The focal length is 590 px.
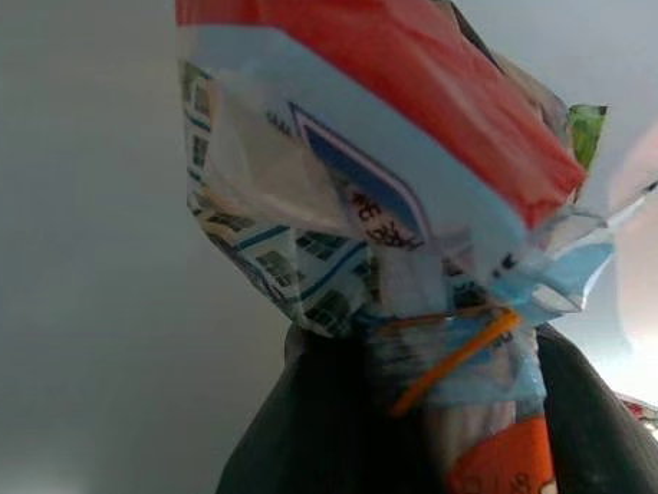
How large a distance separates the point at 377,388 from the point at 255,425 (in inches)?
0.57

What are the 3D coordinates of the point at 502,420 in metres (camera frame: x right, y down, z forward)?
(0.018, 0.018, 0.060)

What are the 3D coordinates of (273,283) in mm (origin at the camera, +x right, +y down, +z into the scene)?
(-7, 5, 73)

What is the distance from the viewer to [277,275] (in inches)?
2.87

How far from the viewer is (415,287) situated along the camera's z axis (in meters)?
0.066

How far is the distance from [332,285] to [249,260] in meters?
0.011

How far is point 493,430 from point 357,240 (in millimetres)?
26

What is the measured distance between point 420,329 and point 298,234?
0.018 metres

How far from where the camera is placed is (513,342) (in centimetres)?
6.3

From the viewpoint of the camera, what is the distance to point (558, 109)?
0.071m

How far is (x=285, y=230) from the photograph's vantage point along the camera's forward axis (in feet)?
0.233

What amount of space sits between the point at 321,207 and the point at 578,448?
38 millimetres

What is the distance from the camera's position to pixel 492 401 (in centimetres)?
6.1

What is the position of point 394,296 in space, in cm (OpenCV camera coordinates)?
(0.8, 0.6, 6.8)

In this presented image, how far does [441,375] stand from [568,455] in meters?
0.015

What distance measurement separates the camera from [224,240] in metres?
0.073

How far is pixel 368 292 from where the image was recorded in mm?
70

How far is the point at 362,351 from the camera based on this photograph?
0.071m
